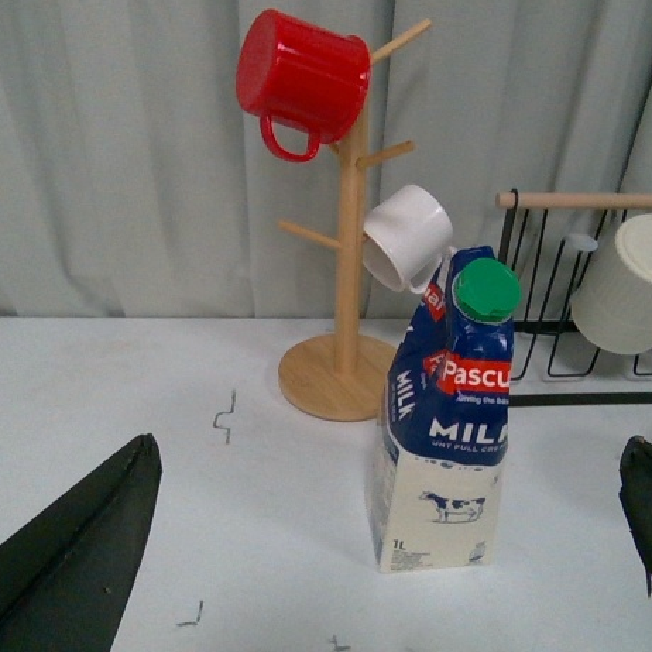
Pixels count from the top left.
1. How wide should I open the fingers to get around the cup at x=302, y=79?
From the image, the width of the cup at x=302, y=79 is estimated at 8.8 centimeters.
